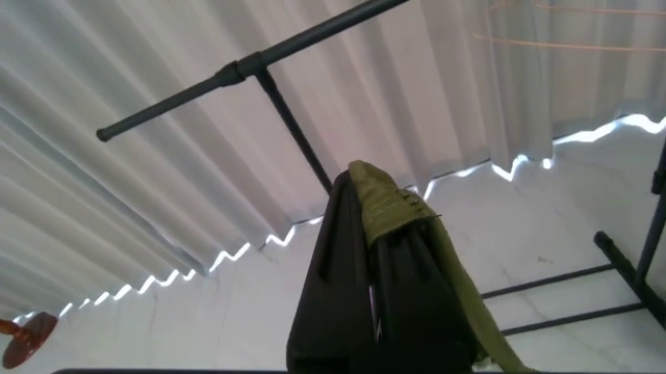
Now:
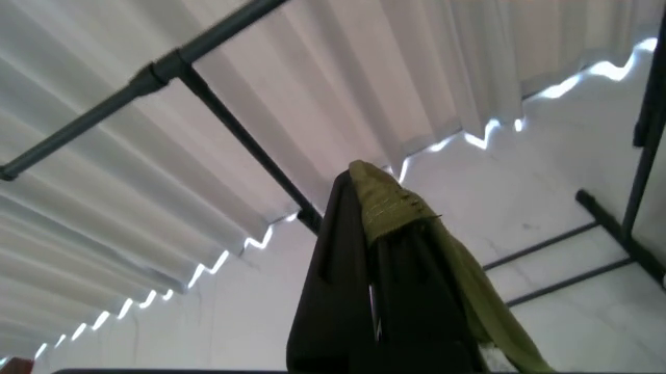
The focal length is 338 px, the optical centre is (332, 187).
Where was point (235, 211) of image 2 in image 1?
[264, 207]
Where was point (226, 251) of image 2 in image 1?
[248, 243]
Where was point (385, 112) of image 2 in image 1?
[418, 134]
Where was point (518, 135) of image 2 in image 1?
[546, 173]
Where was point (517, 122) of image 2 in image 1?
[546, 160]
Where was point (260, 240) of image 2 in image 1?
[282, 238]
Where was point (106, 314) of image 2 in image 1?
[128, 287]
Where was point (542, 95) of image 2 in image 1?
[575, 138]
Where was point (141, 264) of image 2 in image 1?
[170, 243]
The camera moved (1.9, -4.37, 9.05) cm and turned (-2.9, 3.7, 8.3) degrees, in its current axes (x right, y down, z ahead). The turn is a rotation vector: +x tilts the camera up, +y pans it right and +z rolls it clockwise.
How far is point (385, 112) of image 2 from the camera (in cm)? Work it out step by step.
In image 1: (418, 134)
Lens distortion: small
With the camera's turn undone = (418, 134) rotated by (2.9, -3.7, -8.3) degrees = (386, 107)
Disparity in y = 107 − 112 = -5 px, too small to triangulate
Estimated depth ≈ 145.1 cm
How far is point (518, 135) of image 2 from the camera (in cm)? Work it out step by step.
In image 1: (546, 173)
Lens distortion: small
With the camera's turn undone = (546, 173) rotated by (2.9, -3.7, -8.3) degrees = (512, 128)
Disparity in y = 128 − 135 = -7 px, too small to triangulate
Estimated depth ≈ 144.9 cm
